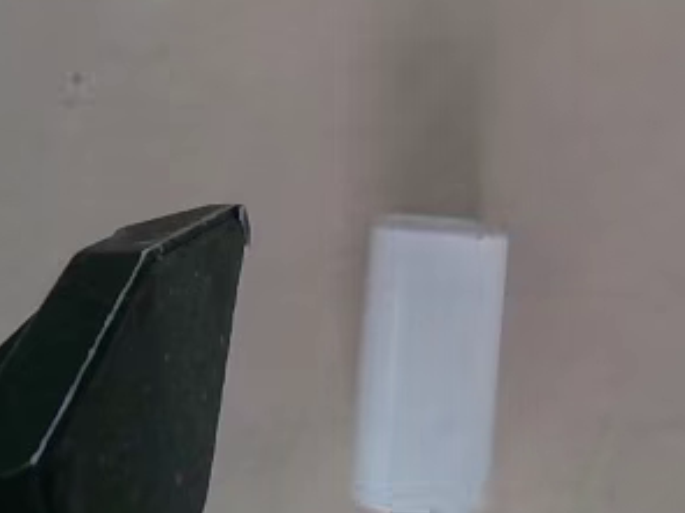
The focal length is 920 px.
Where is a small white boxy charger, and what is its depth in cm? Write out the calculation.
Location: (437, 272)
Opposite edges: (357, 394), (494, 405)
Size in pixels = √((494 − 357)² + (405 − 394)²) = 137 px
Real size ≈ 2.3 cm
Depth = focal length × real size ÷ size in pixels = 920 × 2.3 ÷ 137 = 15.4 cm
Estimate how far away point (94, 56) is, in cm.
17.6
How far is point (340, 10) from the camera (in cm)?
18.3
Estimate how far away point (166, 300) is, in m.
0.08
